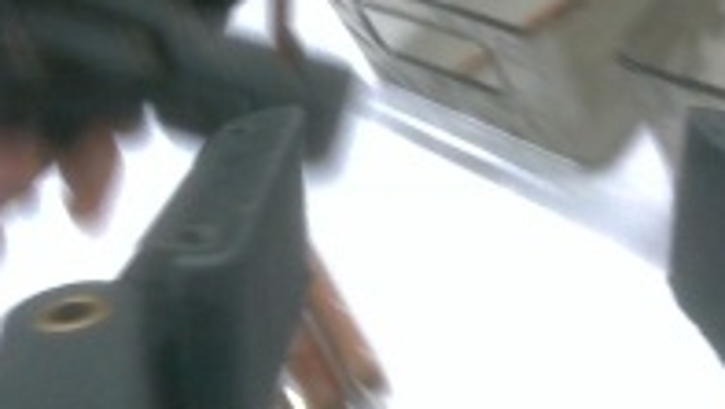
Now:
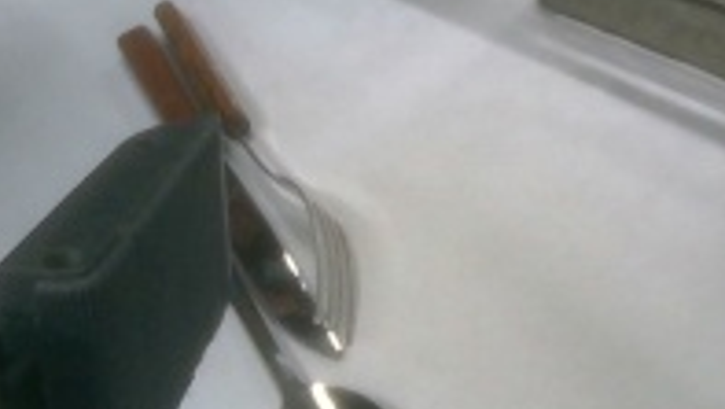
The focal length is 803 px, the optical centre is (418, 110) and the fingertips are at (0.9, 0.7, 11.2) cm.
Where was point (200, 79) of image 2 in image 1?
[326, 325]
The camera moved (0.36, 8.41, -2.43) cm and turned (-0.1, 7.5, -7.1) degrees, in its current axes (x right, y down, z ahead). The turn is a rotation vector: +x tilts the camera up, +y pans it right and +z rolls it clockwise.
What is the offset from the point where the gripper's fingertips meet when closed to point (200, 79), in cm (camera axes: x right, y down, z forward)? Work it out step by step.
In image 1: (326, 325)
Lens distortion: small
With the camera's turn undone = (326, 325) rotated by (0.1, -7.5, 7.1) degrees = (191, 309)
Parallax in y = 309 - 79 = 230 px
Pixels from centre = 309 - 110 = 199 px
Depth = (focal length × move down - pixels from centre × move ahead) / parallax = (803 × 8.41 - 199 × (-2.43)) / 230 = (6753.23 - (-483.57)) / 230 = 7236.8 / 230 = 31.5 cm
Right of the camera = (x - centre x) × depth / focal length = (200 - 418) × 31.5 / 803 = -8.6 cm
Down from the camera = (y - centre y) × depth / focal length = (79 - 110) × 31.5 / 803 = -1.2 cm
Offset = (right, down, depth) - fingertips = (-8.6, -1.2, 31.5) - (0.9, 0.7, 11.2) = (-9.5, -1.9, 20.3) cm
Between the fingers? no
